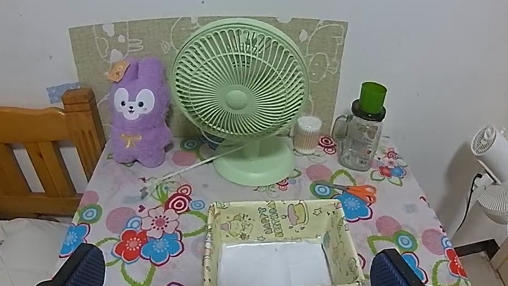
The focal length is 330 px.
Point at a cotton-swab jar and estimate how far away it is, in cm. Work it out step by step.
Pixel: (307, 134)
Edge pixels: (302, 153), (309, 115)
Size in pixels = √((309 - 302)² + (153 - 115)²) = 39 px
Physical size ≈ 8.7 cm
Distance from the camera = focal length × physical size / size in pixels = 330 × 8.7 / 39 = 73.6 cm
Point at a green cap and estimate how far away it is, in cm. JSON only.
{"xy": [372, 97], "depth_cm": 58.2}
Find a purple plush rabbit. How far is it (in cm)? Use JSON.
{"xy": [139, 112], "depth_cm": 63.5}
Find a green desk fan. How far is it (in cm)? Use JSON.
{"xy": [240, 101], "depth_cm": 48.4}
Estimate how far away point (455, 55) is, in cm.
66.7
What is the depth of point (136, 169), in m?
0.684
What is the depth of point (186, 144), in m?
0.755
